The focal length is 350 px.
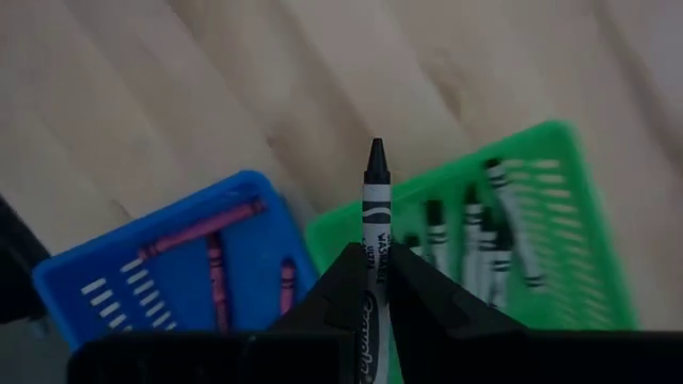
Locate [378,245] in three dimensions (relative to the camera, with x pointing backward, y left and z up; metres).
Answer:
(-0.097, -0.009, -0.015)

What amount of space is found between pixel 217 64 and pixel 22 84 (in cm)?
11.1

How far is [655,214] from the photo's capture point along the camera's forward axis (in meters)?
0.190

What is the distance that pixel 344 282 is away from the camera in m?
0.075

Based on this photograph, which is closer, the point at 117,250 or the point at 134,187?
the point at 117,250

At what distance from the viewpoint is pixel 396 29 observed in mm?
180

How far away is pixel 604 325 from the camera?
16.2 centimetres

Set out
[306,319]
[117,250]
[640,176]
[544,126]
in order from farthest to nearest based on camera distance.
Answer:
[640,176] > [117,250] > [544,126] > [306,319]

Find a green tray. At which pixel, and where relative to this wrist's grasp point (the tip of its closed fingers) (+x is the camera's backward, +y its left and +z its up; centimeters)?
(512, 230), offset (-8.1, -8.2, -0.2)

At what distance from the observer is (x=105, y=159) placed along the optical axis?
19.6 centimetres

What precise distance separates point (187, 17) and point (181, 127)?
5.8 cm

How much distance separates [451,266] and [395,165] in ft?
0.216

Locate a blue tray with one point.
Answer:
[160,280]

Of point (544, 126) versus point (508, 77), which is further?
point (508, 77)

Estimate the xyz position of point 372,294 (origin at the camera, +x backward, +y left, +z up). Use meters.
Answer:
(-0.093, -0.007, -0.027)

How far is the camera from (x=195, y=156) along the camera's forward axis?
7.64 inches

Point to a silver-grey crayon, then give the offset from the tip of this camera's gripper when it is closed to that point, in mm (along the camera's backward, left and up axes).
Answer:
(375, 203), offset (11, 2, 16)

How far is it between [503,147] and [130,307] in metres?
0.197

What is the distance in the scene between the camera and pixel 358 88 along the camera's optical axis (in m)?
0.185

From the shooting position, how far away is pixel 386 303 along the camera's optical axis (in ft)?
0.313
